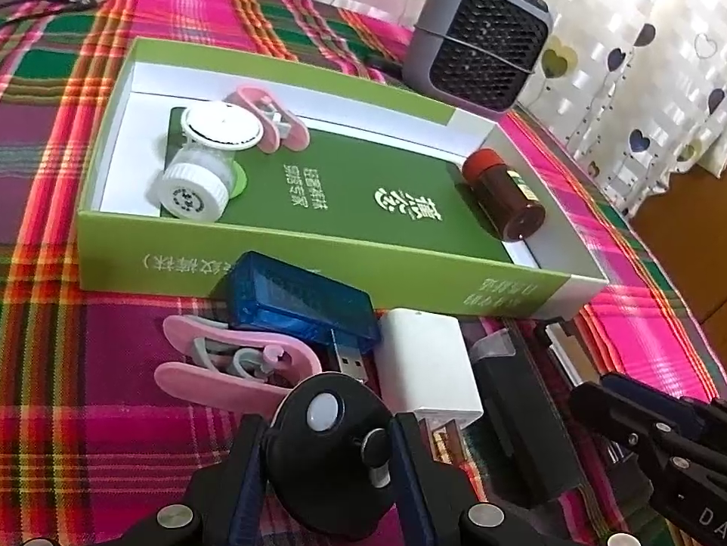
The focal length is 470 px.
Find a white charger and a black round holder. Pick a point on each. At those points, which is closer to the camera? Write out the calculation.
White charger: at (423, 364), depth ~ 15.2 cm
Black round holder: at (326, 439), depth ~ 11.2 cm
Depths: 11.2 < 15.2
Closer: black round holder
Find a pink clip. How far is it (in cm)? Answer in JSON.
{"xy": [285, 128], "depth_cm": 22.5}
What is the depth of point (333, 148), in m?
0.25
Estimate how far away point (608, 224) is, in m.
0.36
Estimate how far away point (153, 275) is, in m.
0.14
